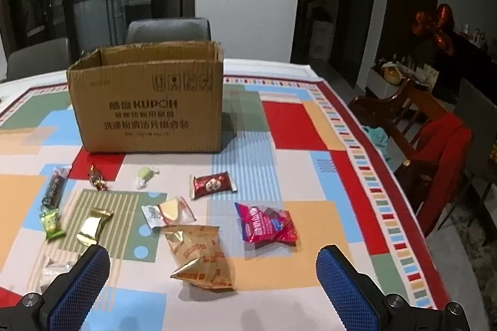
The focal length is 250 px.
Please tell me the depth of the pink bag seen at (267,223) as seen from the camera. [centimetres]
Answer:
27.6 cm
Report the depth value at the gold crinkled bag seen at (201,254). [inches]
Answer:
9.4 in
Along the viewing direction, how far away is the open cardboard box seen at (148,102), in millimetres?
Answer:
345 mm
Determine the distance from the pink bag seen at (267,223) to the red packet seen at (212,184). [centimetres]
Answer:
9.7 cm
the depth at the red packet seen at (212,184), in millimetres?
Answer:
339 mm
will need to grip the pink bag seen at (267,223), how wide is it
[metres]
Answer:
0.040 m
